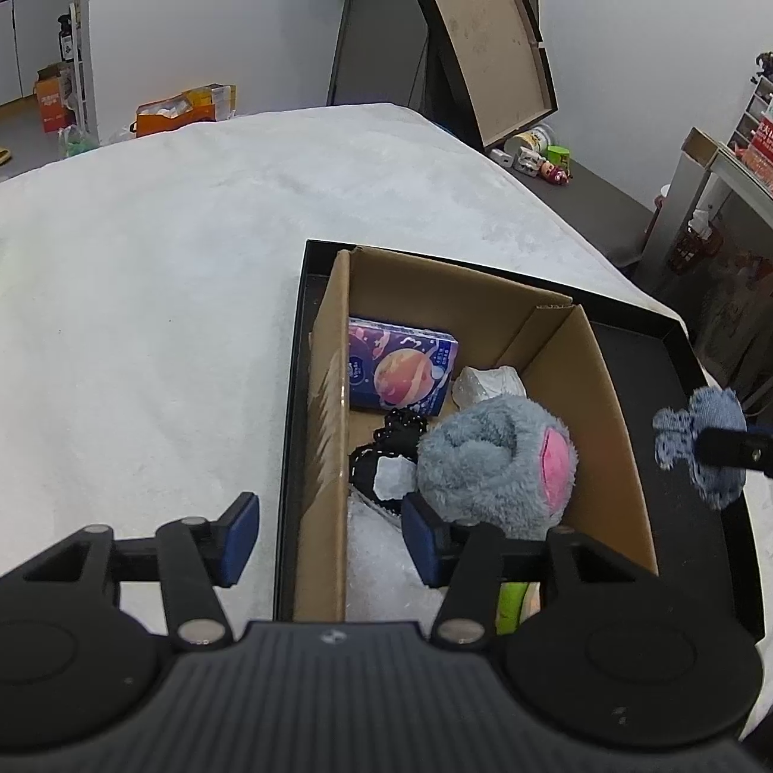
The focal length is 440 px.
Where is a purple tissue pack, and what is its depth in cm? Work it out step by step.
Position in the image: (398, 366)
Edge pixels: (391, 409), (404, 326)
Size in the image = sqrt((404 - 391)^2 + (409 - 326)^2) = 84 px
Physical size ≈ 5.2 cm
Depth = focal length * physical size / size in the image = 440 * 5.2 / 84 = 27.2 cm
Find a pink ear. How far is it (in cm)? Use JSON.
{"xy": [556, 460], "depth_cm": 19.9}
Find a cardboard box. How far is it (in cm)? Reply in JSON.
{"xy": [527, 328], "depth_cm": 26.4}
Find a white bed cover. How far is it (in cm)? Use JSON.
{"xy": [110, 377], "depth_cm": 28.9}
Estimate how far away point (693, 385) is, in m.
0.356
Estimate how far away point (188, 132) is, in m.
0.526
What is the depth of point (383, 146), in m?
0.556
